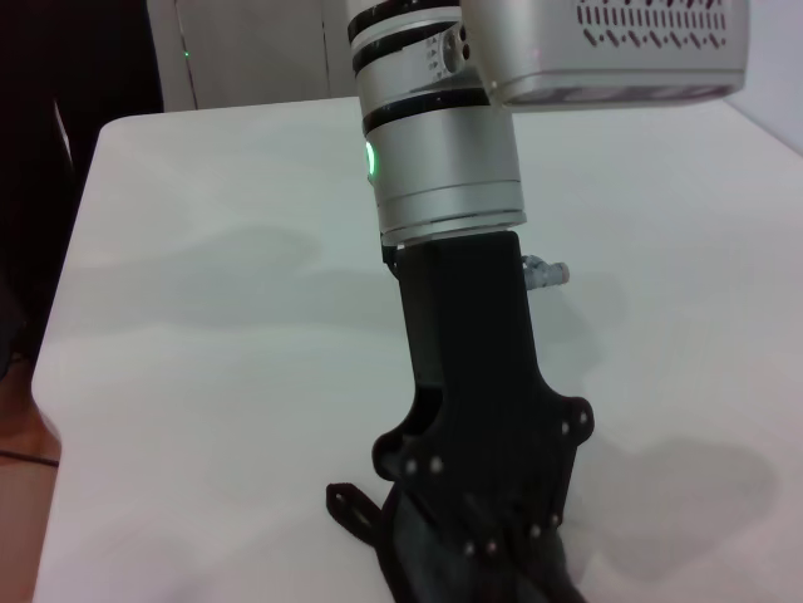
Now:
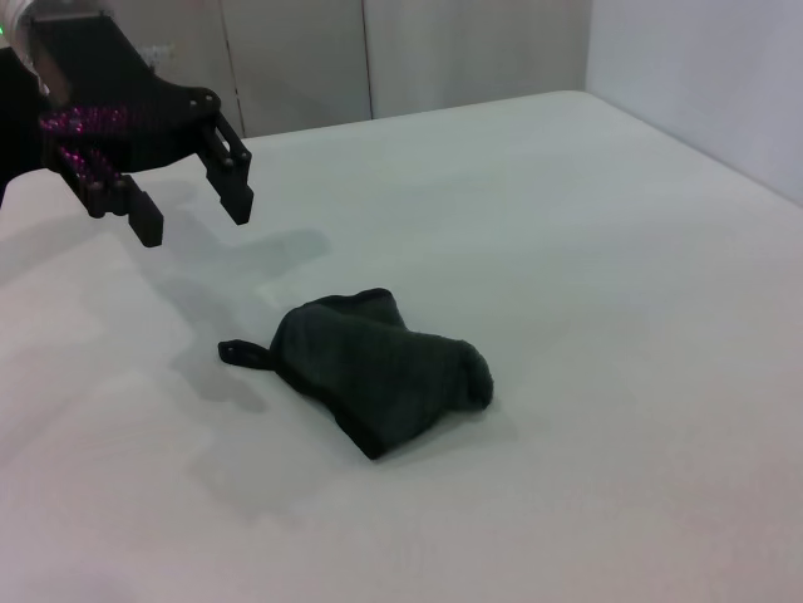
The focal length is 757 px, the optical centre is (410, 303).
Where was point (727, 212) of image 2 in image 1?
out of view
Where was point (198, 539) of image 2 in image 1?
[259, 506]
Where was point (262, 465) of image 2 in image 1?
[322, 440]
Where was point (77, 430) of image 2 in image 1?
[155, 386]
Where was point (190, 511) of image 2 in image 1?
[253, 478]
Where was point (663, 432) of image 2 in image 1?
[715, 452]
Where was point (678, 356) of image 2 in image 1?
[740, 373]
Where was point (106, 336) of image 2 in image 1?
[186, 294]
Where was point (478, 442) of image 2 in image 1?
hidden
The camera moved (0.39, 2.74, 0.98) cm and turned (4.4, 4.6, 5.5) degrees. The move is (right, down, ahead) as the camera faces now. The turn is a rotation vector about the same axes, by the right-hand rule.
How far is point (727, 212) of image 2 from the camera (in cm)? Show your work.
Match in image 1: out of view, so can't triangulate
Depth by eye ≈ 59.3 cm
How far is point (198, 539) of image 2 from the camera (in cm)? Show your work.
Match in image 1: (259, 506)
Lens distortion: small
With the camera's turn undone = (259, 506) rotated by (-4.4, -4.6, -5.5) degrees = (214, 591)
Shift in y = 591 - 539 = 52 px
Pixels from centre = 591 - 303 = 288 px
Depth = (focal length * move down - pixels from centre * move ahead) / shift = (757 * 2.74 - 288 * 0.98) / 52 = (2074.18 - 282.24) / 52 = 1791.94 / 52 = 34.5 cm
